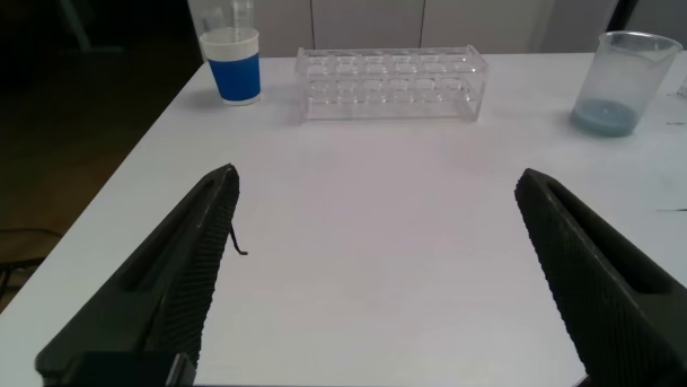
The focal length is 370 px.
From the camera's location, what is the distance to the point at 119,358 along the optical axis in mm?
60

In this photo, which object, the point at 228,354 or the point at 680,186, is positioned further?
the point at 680,186

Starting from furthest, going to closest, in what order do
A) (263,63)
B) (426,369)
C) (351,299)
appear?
(263,63) > (351,299) > (426,369)

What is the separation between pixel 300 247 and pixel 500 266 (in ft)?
0.56

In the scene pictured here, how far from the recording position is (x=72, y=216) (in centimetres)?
145.6

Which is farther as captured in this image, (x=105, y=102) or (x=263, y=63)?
(x=105, y=102)

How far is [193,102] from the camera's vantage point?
536 millimetres

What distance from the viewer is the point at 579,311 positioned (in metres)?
0.09

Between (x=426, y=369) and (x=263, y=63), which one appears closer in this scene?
(x=426, y=369)

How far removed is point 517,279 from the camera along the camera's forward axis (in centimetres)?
29.5

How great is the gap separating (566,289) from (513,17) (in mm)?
1220

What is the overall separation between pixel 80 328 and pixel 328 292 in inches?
9.16

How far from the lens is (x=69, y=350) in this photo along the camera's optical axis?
6.2 cm

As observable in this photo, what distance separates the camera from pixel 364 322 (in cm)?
27.0

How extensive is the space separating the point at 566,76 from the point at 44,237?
1.72 metres

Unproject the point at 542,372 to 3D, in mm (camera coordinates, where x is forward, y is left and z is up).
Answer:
(240, -131, -119)

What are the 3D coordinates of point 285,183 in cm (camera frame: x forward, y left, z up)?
(39.1, 6.2, 1.1)

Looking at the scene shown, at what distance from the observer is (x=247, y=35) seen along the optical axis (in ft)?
1.61

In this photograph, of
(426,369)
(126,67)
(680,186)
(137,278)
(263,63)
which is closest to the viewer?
(137,278)

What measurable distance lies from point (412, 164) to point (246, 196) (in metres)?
0.18

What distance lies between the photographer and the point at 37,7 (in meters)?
2.56

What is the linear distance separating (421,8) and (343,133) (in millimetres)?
1034

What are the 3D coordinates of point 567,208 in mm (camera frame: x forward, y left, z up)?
(97, -60, -4)
